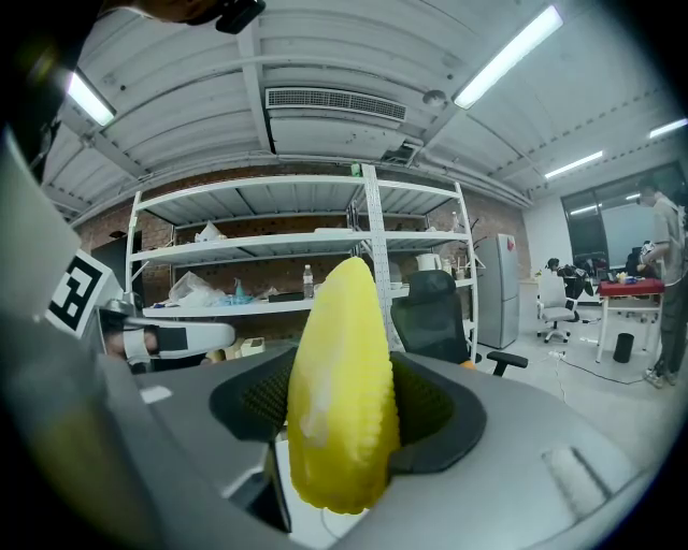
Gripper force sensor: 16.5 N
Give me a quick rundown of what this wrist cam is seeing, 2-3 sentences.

The view is a workshop or lab-style room with white metal shelving against a brick wall and strip lights on the ceiling. A yellow corn-shaped object is in the gripper in the foreground, with a black office chair behind it. On the right there's a grey fridge, a white chair, and a person standing by a table with a red top.

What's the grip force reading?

The gripper force sensor reads 16.5 N.

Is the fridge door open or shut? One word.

Shut

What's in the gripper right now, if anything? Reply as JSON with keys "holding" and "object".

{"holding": true, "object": "yellow corn cob"}

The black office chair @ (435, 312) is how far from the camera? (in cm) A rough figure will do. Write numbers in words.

eighty-three centimetres

